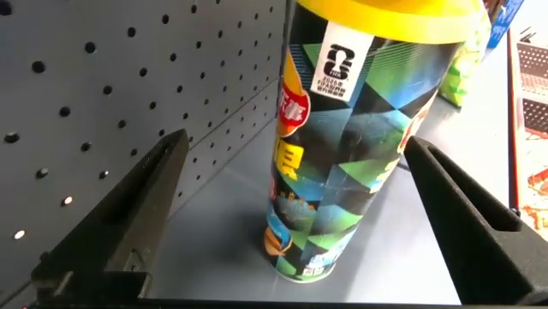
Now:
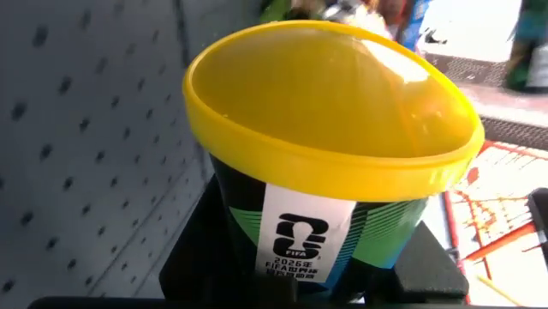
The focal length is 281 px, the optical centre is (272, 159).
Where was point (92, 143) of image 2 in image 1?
[220, 16]
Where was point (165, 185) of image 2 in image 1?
[252, 89]
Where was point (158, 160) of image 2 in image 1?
[253, 61]
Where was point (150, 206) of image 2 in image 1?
[239, 101]
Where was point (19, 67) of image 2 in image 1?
out of view
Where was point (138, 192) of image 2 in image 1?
[235, 82]
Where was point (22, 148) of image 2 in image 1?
out of view
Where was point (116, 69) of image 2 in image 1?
out of view
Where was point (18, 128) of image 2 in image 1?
out of view
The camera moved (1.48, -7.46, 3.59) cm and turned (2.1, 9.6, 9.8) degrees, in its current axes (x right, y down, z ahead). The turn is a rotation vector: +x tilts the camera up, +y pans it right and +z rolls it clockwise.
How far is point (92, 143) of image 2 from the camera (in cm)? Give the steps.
In image 1: (220, 16)
Lens distortion: small
Corrected for the turn = (220, 16) rotated by (-2.1, -9.6, -9.8) degrees = (147, 37)
Shift in y = 37 − 143 = -106 px
Pixels from centre = 37 − 159 = -122 px
Depth = (focal length × move down − pixels from centre × move ahead) ÷ shift = (281 × (-7.46) − (-122) × 3.59) ÷ (-106) = (-2096.26 − (-437.98)) ÷ (-106) = -1658.28 ÷ (-106) = 15.6 cm
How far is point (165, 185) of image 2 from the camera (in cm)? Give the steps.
In image 1: (252, 89)
Lens distortion: small
Corrected for the turn = (252, 89) rotated by (-2.1, -9.6, -9.8) degrees = (193, 106)
Shift in y = 106 − 185 = -79 px
Pixels from centre = 106 − 159 = -53 px
Depth = (focal length × move down − pixels from centre × move ahead) ÷ shift = (281 × (-7.46) − (-53) × 3.59) ÷ (-79) = (-2096.26 − (-190.27)) ÷ (-79) = -1905.99 ÷ (-79) = 24.1 cm
